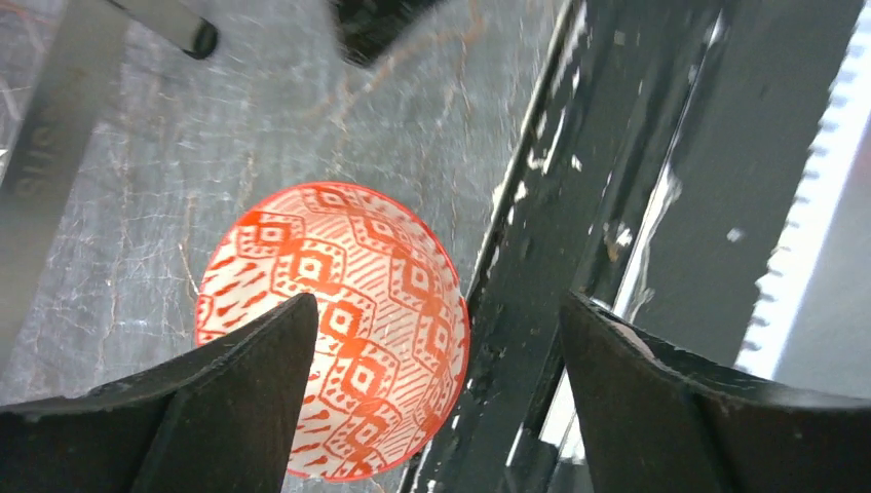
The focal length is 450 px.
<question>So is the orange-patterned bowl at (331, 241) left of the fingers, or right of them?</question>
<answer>Going by the photo, left.</answer>
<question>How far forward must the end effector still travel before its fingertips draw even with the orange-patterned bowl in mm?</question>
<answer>I'd say 45 millimeters.</answer>
